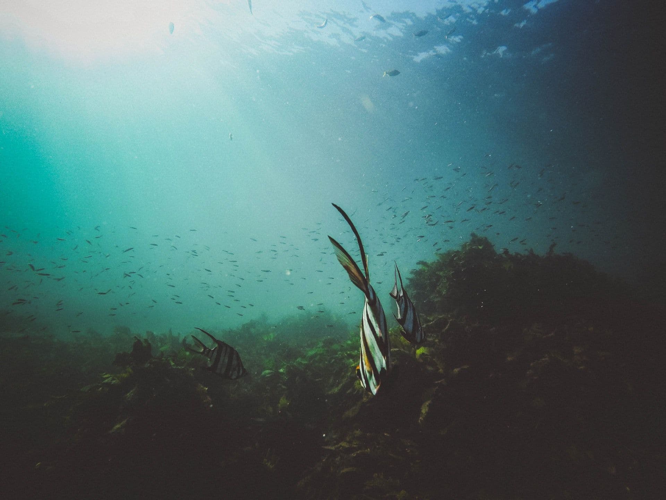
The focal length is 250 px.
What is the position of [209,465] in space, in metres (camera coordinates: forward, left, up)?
(4.93, 2.41, -4.19)

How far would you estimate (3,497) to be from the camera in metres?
4.52

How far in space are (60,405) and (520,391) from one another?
10677mm

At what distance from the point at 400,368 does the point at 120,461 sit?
588cm

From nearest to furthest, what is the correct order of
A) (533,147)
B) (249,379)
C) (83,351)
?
(249,379) < (83,351) < (533,147)

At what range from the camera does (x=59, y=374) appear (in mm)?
8484

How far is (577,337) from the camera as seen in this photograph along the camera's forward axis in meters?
5.14

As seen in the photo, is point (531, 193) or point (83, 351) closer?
point (83, 351)

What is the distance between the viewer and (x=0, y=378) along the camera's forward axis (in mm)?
7539

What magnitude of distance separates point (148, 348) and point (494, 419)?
306 inches

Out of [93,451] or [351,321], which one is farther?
[351,321]

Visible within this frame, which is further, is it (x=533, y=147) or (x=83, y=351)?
(x=533, y=147)

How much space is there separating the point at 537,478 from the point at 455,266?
5378 mm

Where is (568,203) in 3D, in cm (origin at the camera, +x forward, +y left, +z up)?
(4331, -4025, 792)

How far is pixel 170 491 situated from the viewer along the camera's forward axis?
457cm

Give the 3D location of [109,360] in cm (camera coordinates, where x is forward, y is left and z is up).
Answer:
(1058, 935, -463)

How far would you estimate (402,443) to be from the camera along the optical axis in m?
4.59

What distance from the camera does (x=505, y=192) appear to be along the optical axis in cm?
4319

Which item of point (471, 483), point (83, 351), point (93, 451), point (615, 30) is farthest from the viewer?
point (615, 30)

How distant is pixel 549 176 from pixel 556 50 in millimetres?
22760

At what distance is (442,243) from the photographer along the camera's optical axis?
79000 millimetres

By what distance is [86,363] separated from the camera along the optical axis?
10.3 meters

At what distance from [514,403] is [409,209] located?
160 ft
